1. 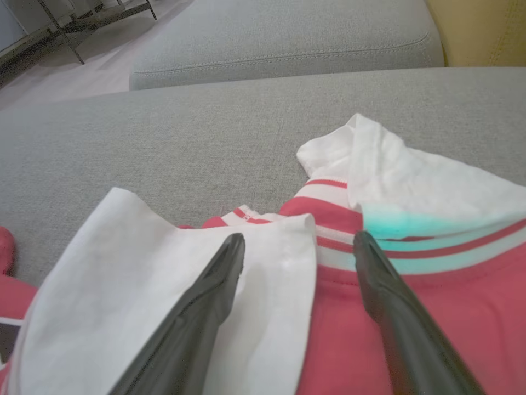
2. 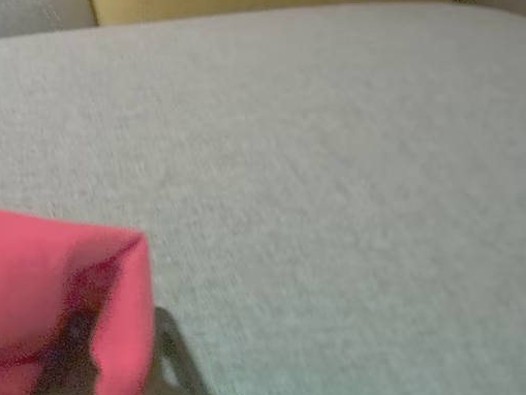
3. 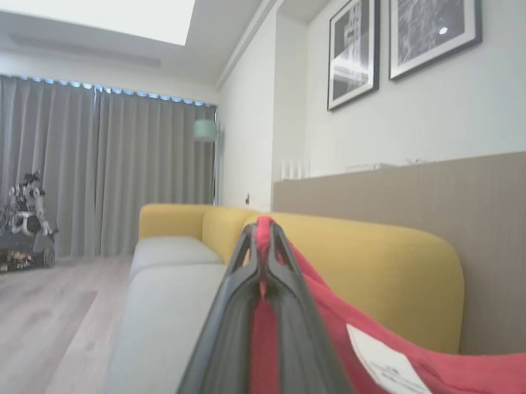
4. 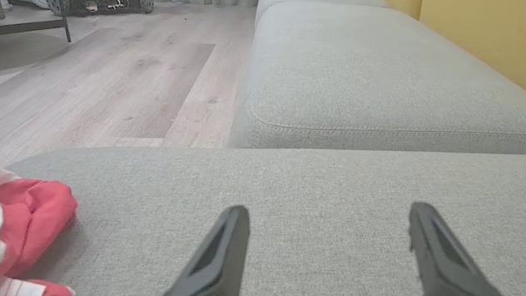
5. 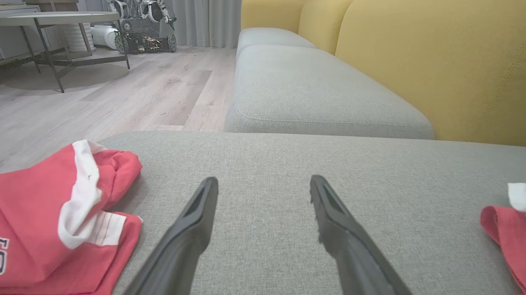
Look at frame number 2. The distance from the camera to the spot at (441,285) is 179 millimeters.
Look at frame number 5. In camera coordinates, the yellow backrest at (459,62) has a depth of 605 millimeters.
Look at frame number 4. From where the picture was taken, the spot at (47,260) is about 287 millimeters away.
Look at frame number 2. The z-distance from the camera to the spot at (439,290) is 177 millimeters.
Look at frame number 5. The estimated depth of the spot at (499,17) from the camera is 516 millimeters.
